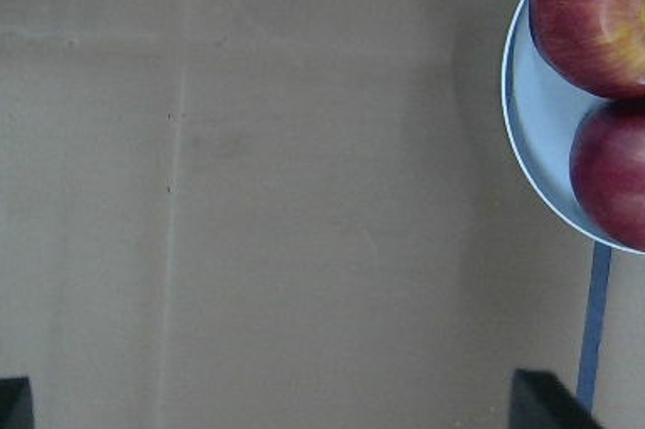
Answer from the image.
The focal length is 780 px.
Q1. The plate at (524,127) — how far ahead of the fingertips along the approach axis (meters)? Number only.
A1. 0.248

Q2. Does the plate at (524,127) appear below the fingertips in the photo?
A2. no

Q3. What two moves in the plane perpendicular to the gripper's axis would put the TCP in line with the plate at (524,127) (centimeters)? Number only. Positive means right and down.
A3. (14.9, -2.5)

